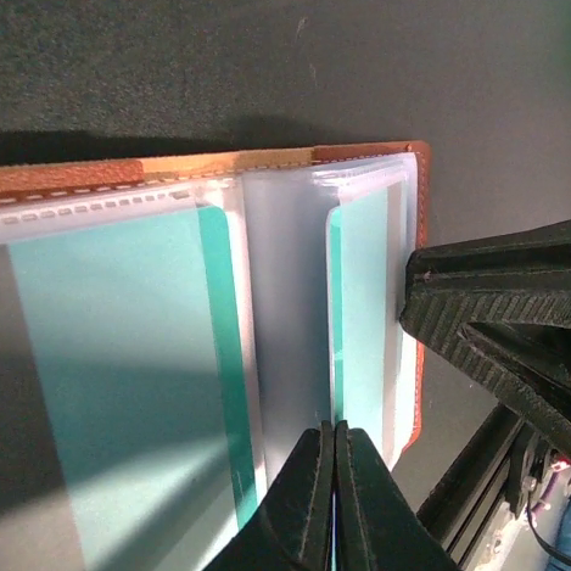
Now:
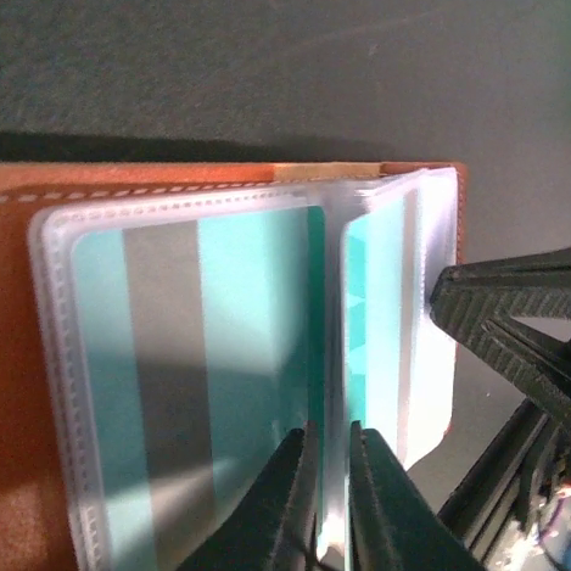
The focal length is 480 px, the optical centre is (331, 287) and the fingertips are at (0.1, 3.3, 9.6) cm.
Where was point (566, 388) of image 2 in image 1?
[553, 399]
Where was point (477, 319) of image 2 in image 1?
[452, 326]
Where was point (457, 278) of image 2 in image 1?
[428, 279]
